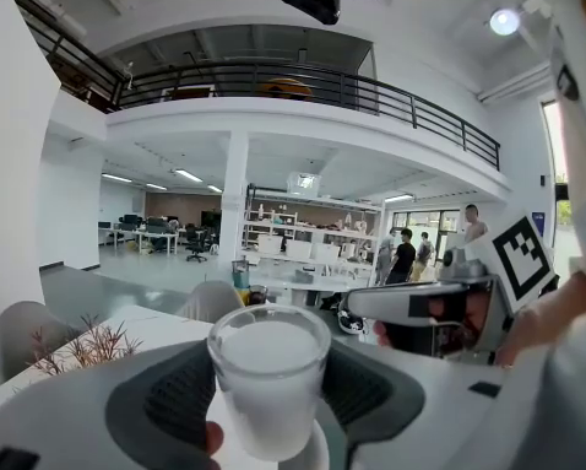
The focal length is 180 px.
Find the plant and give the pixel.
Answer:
(81, 345)

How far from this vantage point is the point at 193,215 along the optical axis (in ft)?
18.030

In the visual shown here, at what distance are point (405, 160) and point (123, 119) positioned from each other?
4388 millimetres

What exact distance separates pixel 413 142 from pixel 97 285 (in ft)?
18.068

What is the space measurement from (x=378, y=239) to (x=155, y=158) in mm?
4881

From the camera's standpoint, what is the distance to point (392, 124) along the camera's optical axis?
2369 millimetres

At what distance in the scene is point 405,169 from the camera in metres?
3.303

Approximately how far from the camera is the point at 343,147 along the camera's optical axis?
8.325 feet

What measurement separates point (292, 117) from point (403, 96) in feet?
7.037

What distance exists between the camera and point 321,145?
2.554 metres

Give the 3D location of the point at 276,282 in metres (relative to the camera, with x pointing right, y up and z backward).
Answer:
(-0.224, -0.671, -2.530)

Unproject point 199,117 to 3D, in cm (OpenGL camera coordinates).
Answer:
(-124.8, 167.8, -215.6)

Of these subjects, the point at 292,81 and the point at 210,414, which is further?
the point at 292,81

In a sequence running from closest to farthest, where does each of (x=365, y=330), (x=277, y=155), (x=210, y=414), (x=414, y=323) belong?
(x=414, y=323) < (x=210, y=414) < (x=365, y=330) < (x=277, y=155)

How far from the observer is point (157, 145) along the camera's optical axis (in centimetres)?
283.6

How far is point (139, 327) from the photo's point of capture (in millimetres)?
517

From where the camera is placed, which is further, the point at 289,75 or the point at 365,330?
the point at 289,75

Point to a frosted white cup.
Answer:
[267,378]

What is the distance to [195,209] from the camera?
548.5 cm
